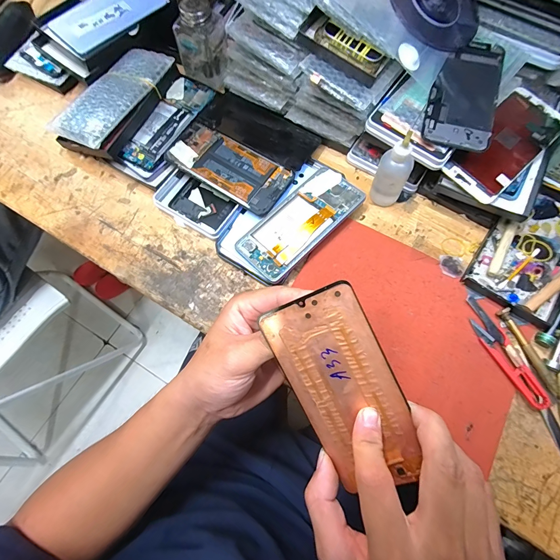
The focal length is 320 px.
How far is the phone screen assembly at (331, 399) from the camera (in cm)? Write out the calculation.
Edges: (303, 296), (397, 484)
Physical size across the view ≈ 14.7 cm
Size in pixels = √((397 − 303)² + (484 − 296)²) = 210 px
Distance from the camera = focal length × physical size / size in pixels = 320 × 14.7 / 210 = 22.4 cm
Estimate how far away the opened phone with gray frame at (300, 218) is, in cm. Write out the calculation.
Edges: (253, 267), (345, 179)
Physical size across the view ≈ 15.1 cm
Size in pixels = √((345 − 253)² + (267 − 179)²) = 127 px
Distance from the camera = focal length × physical size / size in pixels = 320 × 15.1 / 127 = 38.0 cm
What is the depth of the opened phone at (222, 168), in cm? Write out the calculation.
Edges: (179, 136), (280, 198)
Physical size across the view ≈ 15.0 cm
Size in pixels = √((280 − 179)² + (198 − 136)²) = 119 px
Distance from the camera = focal length × physical size / size in pixels = 320 × 15.0 / 119 = 40.3 cm
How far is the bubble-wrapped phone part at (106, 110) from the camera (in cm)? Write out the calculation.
Edges: (166, 55), (71, 150)
Physical size across the view ≈ 18.1 cm
Size in pixels = √((166 − 71)² + (150 − 55)²) = 134 px
Distance from the camera = focal length × physical size / size in pixels = 320 × 18.1 / 134 = 43.2 cm
